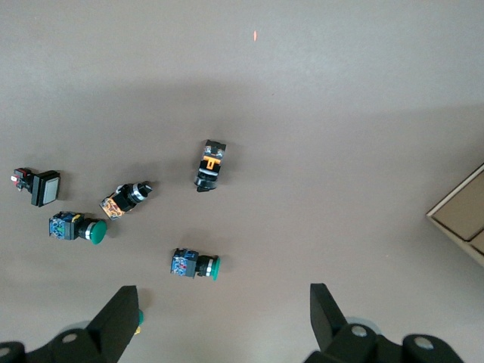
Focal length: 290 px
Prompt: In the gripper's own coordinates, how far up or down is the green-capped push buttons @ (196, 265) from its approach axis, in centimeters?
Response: down 11.2

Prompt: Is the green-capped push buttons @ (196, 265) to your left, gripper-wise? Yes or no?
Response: yes

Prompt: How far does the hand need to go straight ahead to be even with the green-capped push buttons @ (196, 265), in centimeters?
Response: 30.8

